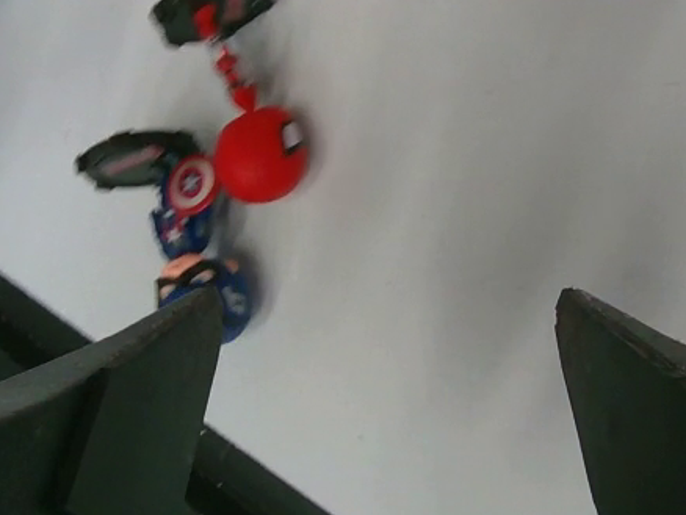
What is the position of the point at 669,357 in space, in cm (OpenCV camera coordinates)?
(5.2, 1.6, 9.5)

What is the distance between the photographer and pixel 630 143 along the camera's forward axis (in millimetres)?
223

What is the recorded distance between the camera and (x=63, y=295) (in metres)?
0.366

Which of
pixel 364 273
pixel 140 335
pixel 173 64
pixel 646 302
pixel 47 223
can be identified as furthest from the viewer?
pixel 47 223

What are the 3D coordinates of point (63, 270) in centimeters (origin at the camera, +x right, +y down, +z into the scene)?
(-16.1, 0.7, 36.6)

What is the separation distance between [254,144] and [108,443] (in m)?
0.183

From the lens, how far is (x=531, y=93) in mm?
240

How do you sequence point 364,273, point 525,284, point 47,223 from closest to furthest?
1. point 525,284
2. point 364,273
3. point 47,223

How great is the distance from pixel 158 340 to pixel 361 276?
0.551ft

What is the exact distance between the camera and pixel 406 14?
26.4cm

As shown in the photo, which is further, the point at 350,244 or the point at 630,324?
the point at 350,244

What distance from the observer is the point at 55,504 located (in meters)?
0.082

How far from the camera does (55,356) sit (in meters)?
0.387

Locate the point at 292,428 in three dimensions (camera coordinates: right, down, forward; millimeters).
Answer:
(-24, 80, 295)

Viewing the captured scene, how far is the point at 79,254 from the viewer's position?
0.360 m

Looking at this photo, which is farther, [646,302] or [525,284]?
[525,284]

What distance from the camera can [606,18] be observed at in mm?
225

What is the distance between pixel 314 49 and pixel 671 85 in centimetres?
15.7

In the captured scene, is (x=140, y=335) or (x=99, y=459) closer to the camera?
(x=99, y=459)

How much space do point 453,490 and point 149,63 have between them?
0.264m

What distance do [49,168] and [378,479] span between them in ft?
0.852

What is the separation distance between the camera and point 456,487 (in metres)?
0.257

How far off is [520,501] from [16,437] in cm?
21.8
